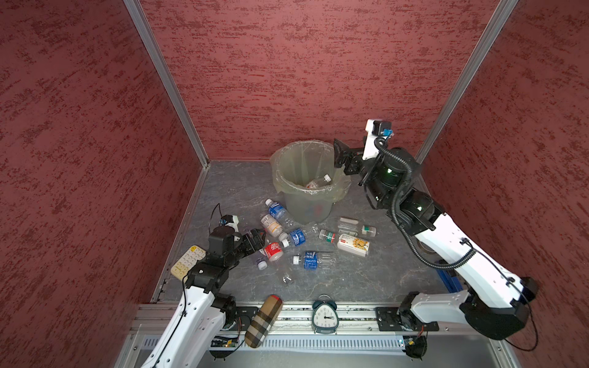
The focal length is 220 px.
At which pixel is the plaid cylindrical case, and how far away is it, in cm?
(260, 326), 71.3 cm
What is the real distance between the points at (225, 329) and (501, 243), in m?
0.97
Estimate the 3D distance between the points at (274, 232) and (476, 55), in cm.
101.3
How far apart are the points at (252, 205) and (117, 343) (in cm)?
63.1
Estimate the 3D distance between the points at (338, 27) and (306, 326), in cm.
102.3
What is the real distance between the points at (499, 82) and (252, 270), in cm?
110.9
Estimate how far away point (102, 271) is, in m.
0.64
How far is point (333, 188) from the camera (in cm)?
76.8
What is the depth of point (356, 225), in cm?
96.9
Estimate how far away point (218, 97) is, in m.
0.97
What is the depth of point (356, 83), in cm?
91.7
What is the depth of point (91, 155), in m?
0.60
